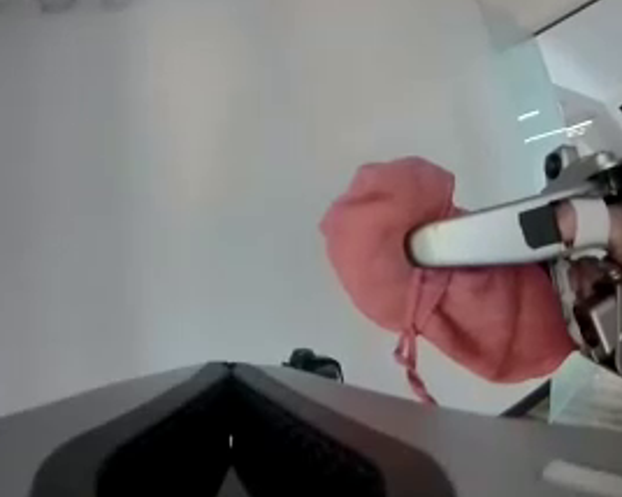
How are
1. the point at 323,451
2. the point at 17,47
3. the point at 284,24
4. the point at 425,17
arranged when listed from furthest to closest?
the point at 425,17
the point at 284,24
the point at 17,47
the point at 323,451

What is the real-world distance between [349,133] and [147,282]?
854 millimetres

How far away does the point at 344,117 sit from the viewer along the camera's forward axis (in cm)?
123.2

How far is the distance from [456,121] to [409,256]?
154.7cm

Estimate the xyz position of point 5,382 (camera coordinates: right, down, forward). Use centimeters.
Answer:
(-83.6, 42.5, 75.2)

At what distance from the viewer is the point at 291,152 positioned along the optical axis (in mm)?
1131

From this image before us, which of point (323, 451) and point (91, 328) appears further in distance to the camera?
point (91, 328)

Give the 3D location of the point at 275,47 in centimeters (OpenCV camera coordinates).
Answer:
(-10.5, -71.5, 112.4)

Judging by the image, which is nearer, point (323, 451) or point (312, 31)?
point (323, 451)

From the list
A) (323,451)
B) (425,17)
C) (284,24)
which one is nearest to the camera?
(323,451)

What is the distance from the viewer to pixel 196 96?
996 millimetres

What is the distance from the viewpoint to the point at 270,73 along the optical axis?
1111 mm

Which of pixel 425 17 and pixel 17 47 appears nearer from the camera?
pixel 17 47

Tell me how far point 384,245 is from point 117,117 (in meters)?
1.00

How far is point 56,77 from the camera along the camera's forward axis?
2.629 ft

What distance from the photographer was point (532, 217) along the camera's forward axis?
0.16 metres

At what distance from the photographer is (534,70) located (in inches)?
74.44

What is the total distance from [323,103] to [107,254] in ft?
2.91

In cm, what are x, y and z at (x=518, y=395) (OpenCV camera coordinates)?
(101.0, 71.6, 162.3)

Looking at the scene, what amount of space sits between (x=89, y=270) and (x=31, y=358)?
1.035ft

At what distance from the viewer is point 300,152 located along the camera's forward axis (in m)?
1.15

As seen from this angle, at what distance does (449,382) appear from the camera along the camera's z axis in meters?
1.41

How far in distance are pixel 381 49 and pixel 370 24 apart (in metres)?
0.13
